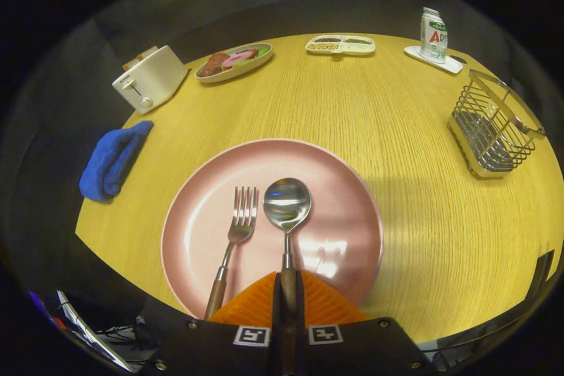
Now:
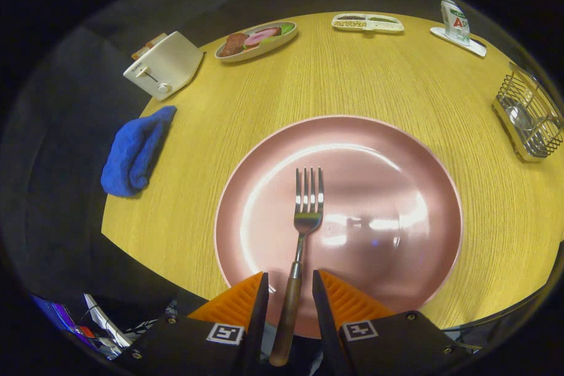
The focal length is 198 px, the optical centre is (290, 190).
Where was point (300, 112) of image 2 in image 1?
[251, 135]
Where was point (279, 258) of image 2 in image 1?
[214, 263]
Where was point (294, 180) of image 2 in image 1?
[233, 195]
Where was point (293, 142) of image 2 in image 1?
[236, 162]
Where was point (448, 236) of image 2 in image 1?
[374, 254]
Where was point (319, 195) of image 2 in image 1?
[253, 210]
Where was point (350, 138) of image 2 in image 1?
[285, 159]
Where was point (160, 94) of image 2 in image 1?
[142, 108]
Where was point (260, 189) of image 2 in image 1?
[205, 202]
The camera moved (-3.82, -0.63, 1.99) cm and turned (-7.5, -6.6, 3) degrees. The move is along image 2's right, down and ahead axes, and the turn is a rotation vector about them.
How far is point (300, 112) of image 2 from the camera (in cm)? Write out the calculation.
In image 1: (251, 135)
Lens distortion: too large to triangulate
Estimated depth ≈ 20.9 cm
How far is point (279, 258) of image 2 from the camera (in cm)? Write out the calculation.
In image 1: (214, 263)
Lens distortion: too large to triangulate
Estimated depth ≈ 16.1 cm
